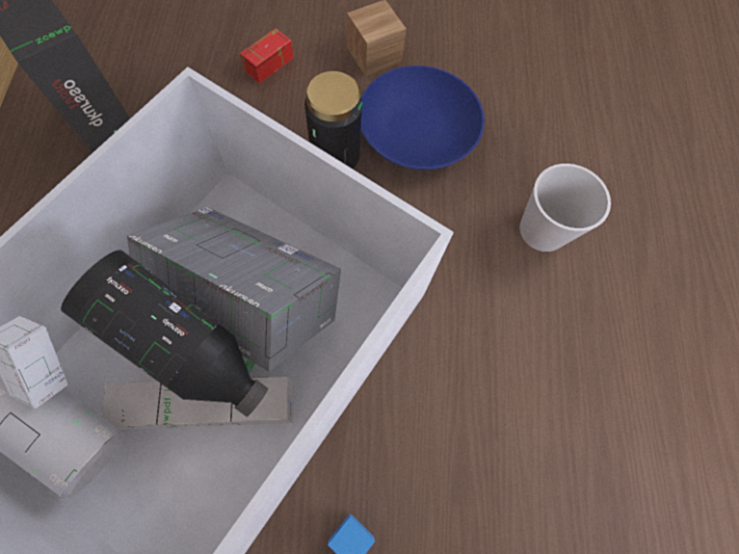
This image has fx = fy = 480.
From the viewpoint of this photo, the box at [172, 411] is 46 cm away.
The z-distance from the camera to the cube at [351, 540] is 45 cm.
The z-distance from the camera to the can at [47, 435] is 39 cm.
distance from the box at [172, 411] to the point at [31, 508] is roughly 14 cm
The z-distance from the camera to the point at [103, 140] is 53 cm.
The real-world distance between the can at [47, 435] and the cube at [351, 540] is approximately 28 cm.
